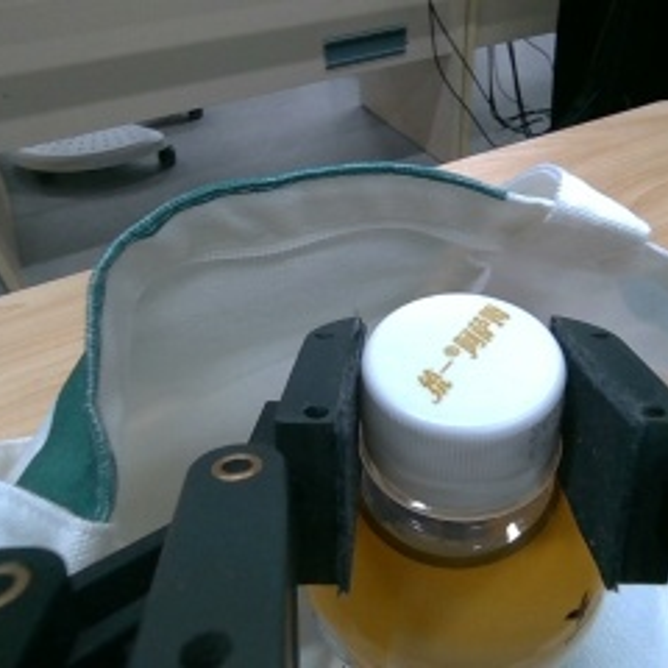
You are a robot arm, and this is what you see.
> Measure the width of the white cap from the image.
Looks like 25 mm.
> closest to cam between the white tote bag and the white cap?
The white cap, it seems.
